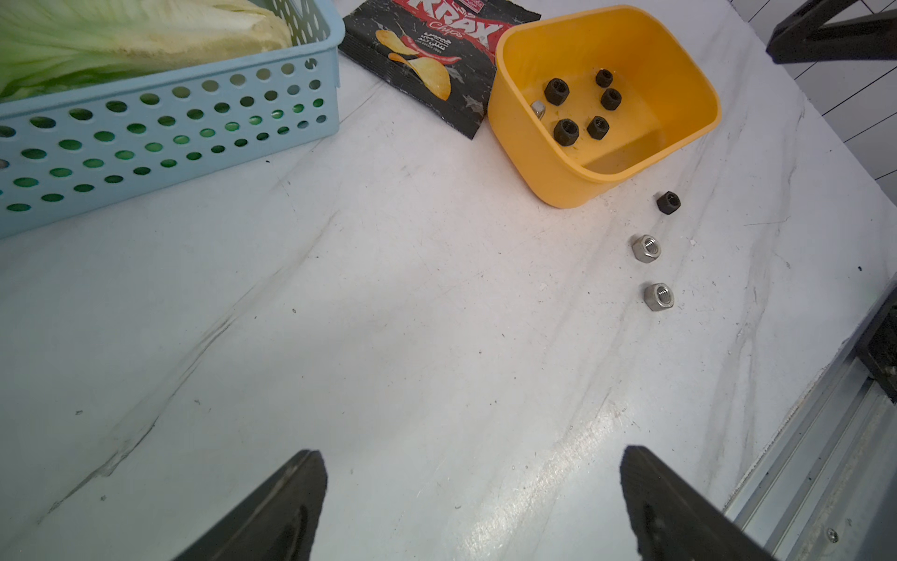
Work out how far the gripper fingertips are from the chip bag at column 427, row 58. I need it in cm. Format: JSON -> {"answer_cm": 33.3}
